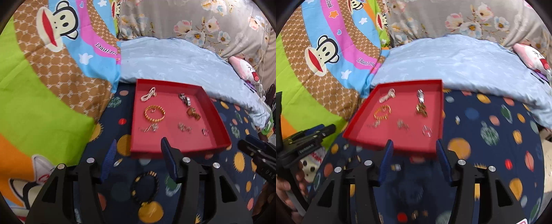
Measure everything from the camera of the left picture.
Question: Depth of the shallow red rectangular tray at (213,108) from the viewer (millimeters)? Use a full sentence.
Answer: The shallow red rectangular tray at (213,108) appears at a camera distance of 268 mm.

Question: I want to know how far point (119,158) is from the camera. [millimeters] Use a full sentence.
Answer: Point (119,158) lies at roughly 210 mm from the camera.

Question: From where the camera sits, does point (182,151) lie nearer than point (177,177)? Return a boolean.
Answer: False

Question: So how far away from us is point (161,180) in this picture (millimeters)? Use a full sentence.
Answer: Relative to the camera, point (161,180) sits at a depth of 178 mm.

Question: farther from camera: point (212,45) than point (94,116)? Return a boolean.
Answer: True

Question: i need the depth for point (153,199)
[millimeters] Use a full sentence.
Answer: Point (153,199) appears at a camera distance of 150 mm.

